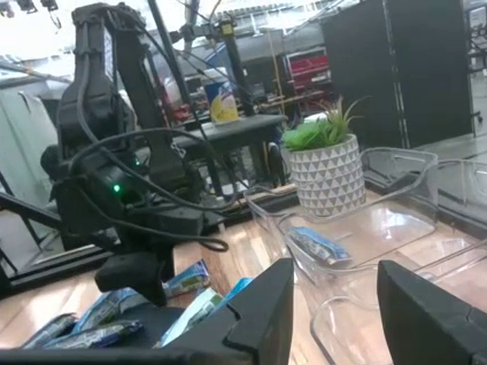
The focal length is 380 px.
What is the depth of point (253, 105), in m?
1.592
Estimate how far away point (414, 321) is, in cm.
8.0
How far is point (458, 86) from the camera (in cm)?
410.9
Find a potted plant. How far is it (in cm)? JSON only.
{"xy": [326, 172], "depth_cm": 66.6}
